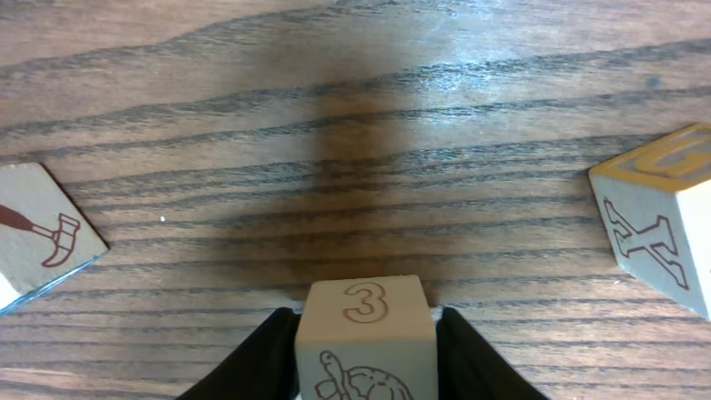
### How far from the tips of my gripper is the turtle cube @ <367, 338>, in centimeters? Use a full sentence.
The distance from the fingertips to the turtle cube @ <367, 338> is 2.1 cm.

